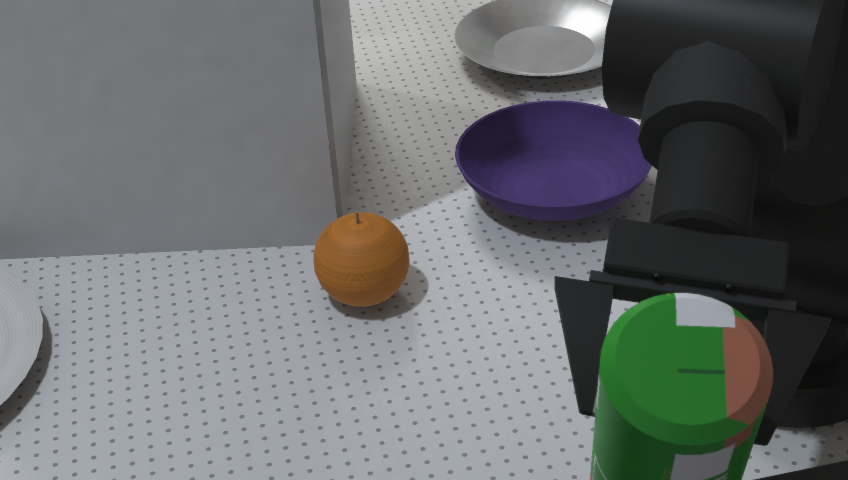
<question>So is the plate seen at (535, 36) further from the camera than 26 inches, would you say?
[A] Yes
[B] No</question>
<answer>[A] Yes</answer>
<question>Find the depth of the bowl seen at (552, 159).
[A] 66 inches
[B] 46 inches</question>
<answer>[B] 46 inches</answer>
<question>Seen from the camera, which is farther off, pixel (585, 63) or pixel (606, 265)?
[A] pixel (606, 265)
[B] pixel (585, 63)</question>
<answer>[B] pixel (585, 63)</answer>
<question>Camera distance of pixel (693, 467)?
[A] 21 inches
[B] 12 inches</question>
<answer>[A] 21 inches</answer>
